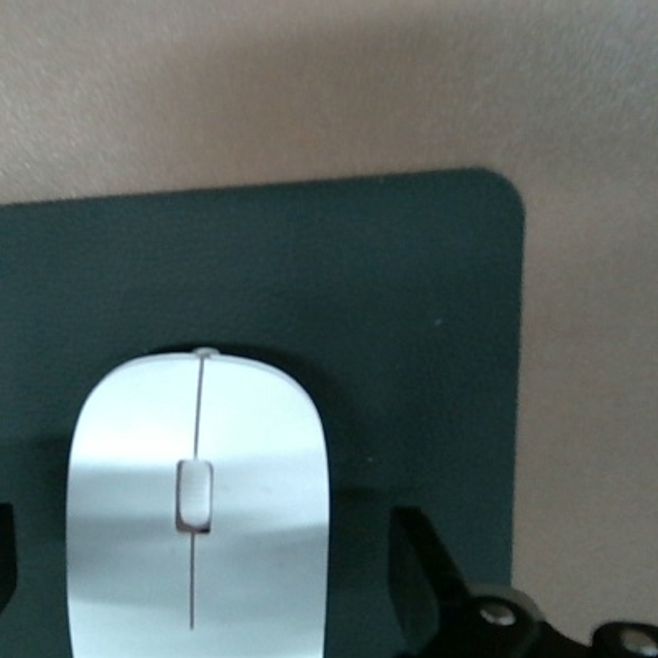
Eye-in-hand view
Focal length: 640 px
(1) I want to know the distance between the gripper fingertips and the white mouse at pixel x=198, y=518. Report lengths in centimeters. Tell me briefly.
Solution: 3.6 centimeters, roughly.
